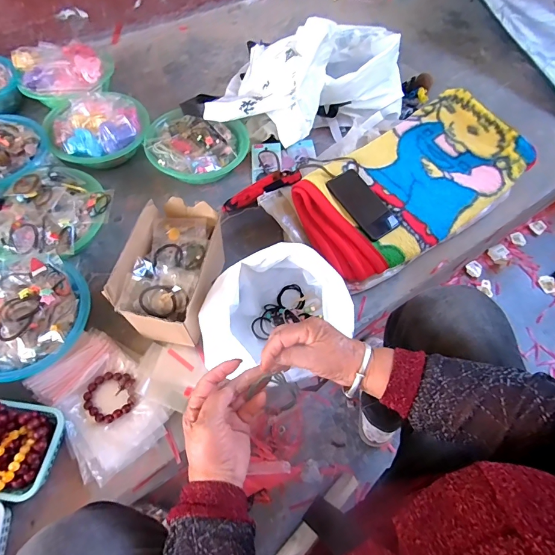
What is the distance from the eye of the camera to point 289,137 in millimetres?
883

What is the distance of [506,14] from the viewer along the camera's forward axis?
116.2 cm

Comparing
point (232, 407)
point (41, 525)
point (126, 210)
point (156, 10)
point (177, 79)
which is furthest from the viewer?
point (156, 10)

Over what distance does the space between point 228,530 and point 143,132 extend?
2.734ft

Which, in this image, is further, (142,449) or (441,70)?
(441,70)

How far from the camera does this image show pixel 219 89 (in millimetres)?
1071

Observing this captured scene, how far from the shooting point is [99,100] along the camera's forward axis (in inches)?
33.99

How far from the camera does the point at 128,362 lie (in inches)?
25.18

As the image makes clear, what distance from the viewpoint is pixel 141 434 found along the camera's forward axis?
591 millimetres

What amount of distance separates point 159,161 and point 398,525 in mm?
775

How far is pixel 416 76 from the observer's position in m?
1.091

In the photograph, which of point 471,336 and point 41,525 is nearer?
point 471,336

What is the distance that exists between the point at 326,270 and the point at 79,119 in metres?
0.676

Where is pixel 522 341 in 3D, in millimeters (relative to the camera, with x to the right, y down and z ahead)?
(641, 168, 928)

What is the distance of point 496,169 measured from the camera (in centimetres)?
80.4

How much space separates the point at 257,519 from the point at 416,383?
1.786 ft

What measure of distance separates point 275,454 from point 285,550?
0.172m

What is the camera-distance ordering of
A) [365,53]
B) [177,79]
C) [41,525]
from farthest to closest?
[177,79], [365,53], [41,525]

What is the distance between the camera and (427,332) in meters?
0.439

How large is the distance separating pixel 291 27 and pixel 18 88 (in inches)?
35.68

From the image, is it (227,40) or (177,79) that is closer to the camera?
(177,79)

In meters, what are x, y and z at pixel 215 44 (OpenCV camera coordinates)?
(-0.210, -0.786, 1.192)

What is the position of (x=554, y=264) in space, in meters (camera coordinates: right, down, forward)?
(0.840, -0.039, 1.075)
